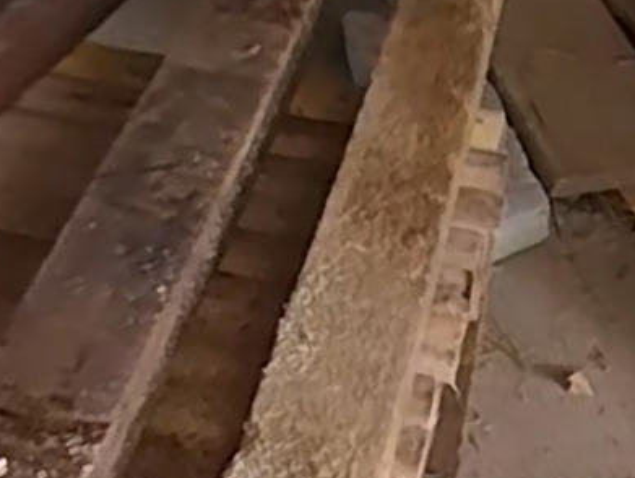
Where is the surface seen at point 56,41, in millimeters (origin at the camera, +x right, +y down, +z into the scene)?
(-146, -111, 656)

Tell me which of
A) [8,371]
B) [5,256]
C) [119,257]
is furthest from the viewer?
[5,256]

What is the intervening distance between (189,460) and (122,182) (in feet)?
0.452

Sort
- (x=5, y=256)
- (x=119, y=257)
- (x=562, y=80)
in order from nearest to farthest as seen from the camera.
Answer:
1. (x=119, y=257)
2. (x=5, y=256)
3. (x=562, y=80)

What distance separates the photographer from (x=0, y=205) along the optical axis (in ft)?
1.965

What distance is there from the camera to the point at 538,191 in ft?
3.739

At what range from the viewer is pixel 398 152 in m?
0.561

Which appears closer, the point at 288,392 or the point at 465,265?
the point at 288,392

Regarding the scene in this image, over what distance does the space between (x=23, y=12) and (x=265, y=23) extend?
131mm

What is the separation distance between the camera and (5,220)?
600 millimetres

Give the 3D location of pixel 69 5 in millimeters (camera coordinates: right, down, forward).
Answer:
(-140, -132, 661)

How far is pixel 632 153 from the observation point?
3.934ft

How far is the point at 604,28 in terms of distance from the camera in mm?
1308

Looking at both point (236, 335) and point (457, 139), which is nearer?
point (236, 335)

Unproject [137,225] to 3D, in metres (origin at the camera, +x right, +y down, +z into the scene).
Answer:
(-0.079, -0.006, 0.509)

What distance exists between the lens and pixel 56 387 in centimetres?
44.2

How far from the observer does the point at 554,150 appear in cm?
118.2

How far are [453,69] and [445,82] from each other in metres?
0.013

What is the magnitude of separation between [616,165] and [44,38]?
716mm

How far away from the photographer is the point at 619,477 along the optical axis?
3.105 ft

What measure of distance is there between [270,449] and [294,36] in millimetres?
278

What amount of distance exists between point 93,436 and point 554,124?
0.872 m

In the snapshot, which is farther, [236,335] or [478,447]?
[478,447]
